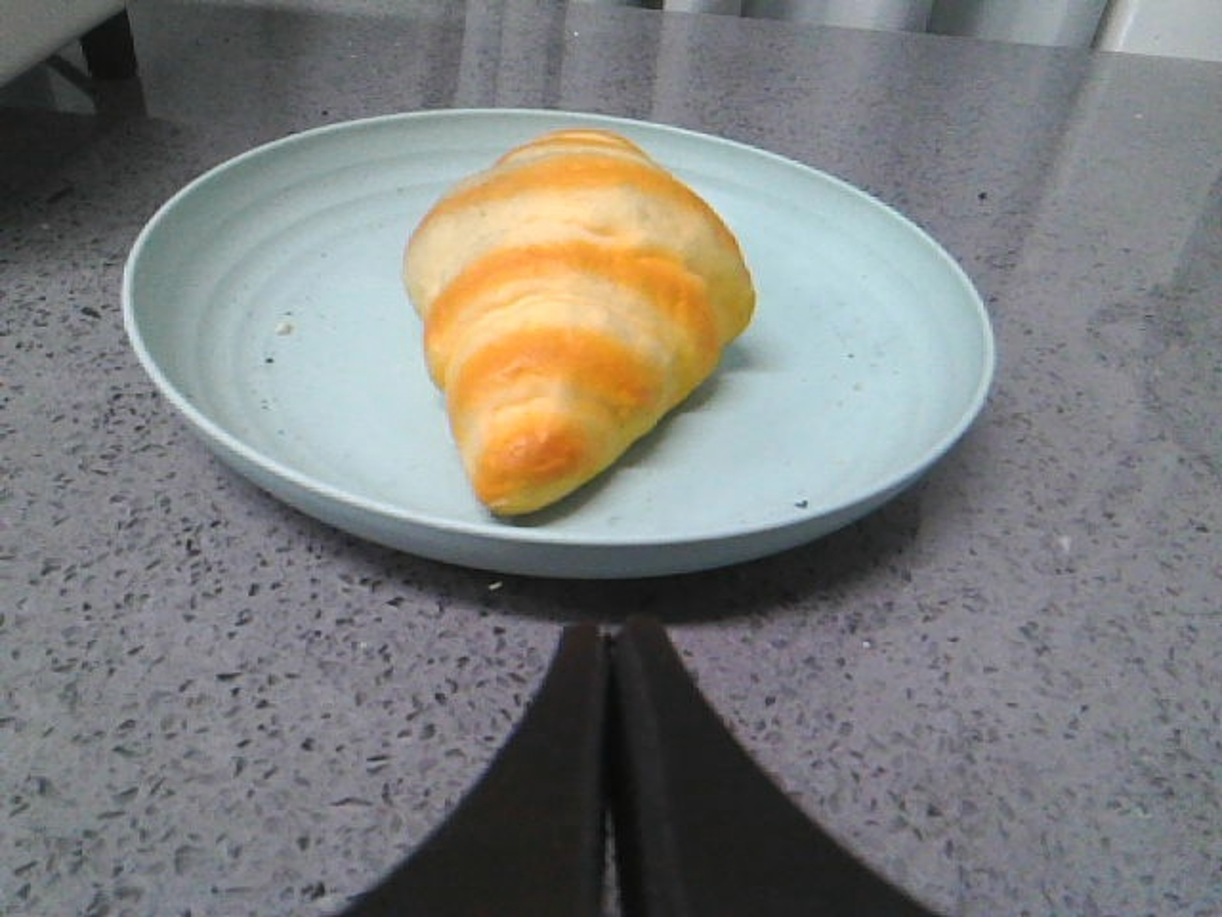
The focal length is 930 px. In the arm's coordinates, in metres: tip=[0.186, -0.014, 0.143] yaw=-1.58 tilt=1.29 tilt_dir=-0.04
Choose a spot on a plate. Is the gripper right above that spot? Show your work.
Plate: pixel (273, 325)
Spot straight below the gripper: (607, 854)
Gap right in the picture ≈ -0.081 m
Gap up in the picture ≈ 0.131 m
Picture right, in the arm's axes = (cos(yaw), sin(yaw)) = (cos(-1.58), sin(-1.58)) = (-0.009, -1.000)
Picture up, in the arm's axes = (-sin(yaw), cos(yaw)) = (1.000, -0.009)
Move = gap right * picture right + gap up * picture up = -0.081 * (-0.009, -1.000) + 0.131 * (1.000, -0.009) = (0.132, 0.080) m
Target = tip + move = (0.186, -0.014) + (0.132, 0.080) = (0.318, 0.066) m
Distance to move = sqrt(0.132^2 + 0.080^2) = 0.154 m
Lined up (within 0.02 m)? 0.154 >= 0.02, so no
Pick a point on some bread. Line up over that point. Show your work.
Bread: pixel (579, 287)
Spot straight below the gripper: (607, 854)
Gap right in the picture ≈ -0.006 m
Gap up in the picture ≈ 0.099 m
Picture right, in the arm's axes = (cos(yaw), sin(yaw)) = (cos(-1.58), sin(-1.58)) = (-0.009, -1.000)
Picture up, in the arm's axes = (-sin(yaw), cos(yaw)) = (1.000, -0.009)
Move = gap right * picture right + gap up * picture up = -0.006 * (-0.009, -1.000) + 0.099 * (1.000, -0.009) = (0.099, 0.005) m
Target = tip + move = (0.186, -0.014) + (0.099, 0.005) = (0.285, -0.009) m
Distance to move = sqrt(0.099^2 + 0.005^2) = 0.099 m
Lined up before moving (within 0.02 m)? 0.099 >= 0.02, so no
